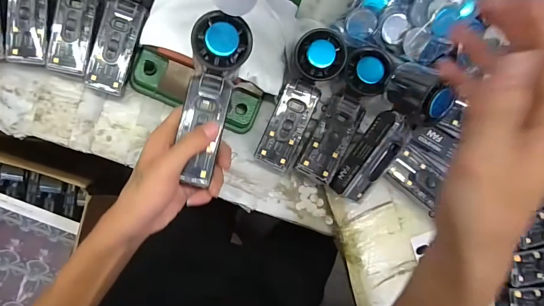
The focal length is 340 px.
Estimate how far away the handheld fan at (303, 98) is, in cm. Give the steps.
Opposite edges: (331, 29), (265, 163)
Real size ≈ 17.5 cm
Size in pixels = √((331 - 265)² + (163 - 29)²) = 149 px
Depth = focal length · real size / size in pixels = 340 · 17.5 / 149 = 39.9 cm
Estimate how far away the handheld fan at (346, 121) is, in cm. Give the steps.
Opposite edges: (378, 49), (312, 178)
Real size ≈ 16.9 cm
Size in pixels = √((378 - 312)² + (178 - 49)²) = 145 px
Depth = focal length · real size / size in pixels = 340 · 16.9 / 145 = 39.6 cm
